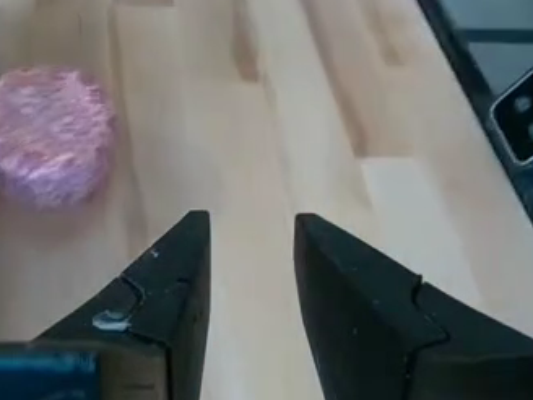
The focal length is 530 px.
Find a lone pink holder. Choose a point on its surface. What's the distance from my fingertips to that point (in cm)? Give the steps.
Where the fingertips would meet: at (255, 246), depth ≈ 11.0 cm
Lone pink holder: at (44, 135), depth ≈ 22.9 cm
Forward = object depth - fingertip depth = 22.9 - 11.0 = 11.9 cm
Right of the fingertips ≈ -8.1 cm
Down from the fingertips ≈ -2.7 cm
Distance = √(forward² + right² + down²) = √(11.9² + (-8.1)² + (-2.7)²) = 14.6 cm
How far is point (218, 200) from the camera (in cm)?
27.2
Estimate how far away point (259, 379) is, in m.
0.225
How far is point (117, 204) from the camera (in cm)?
26.0
